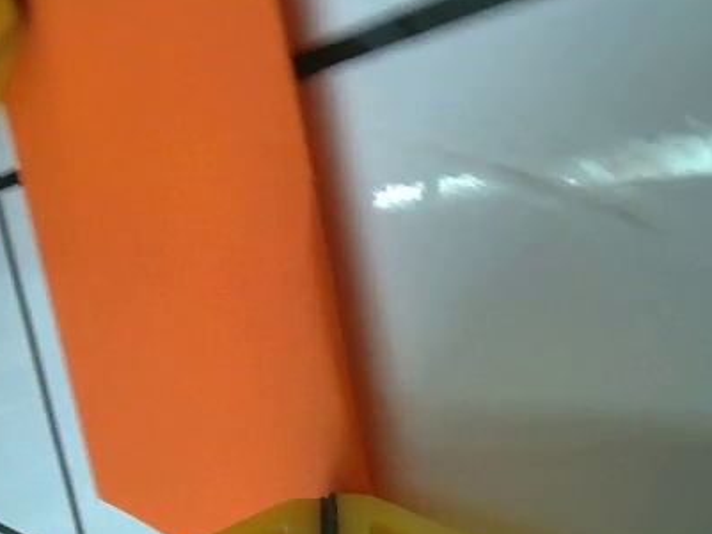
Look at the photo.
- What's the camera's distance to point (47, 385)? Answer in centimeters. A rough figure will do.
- Point (47, 385) sits about 17 cm away.
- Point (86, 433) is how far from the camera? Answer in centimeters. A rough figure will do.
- The camera is 16 cm from point (86, 433).
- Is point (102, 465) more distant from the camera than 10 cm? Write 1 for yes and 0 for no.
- 1
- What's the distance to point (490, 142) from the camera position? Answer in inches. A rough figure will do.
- The camera is 3 in from point (490, 142).
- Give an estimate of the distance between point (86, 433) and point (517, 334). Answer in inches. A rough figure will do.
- Somewhere around 4 in.
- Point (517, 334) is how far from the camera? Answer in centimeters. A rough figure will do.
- I'd say 8 cm.
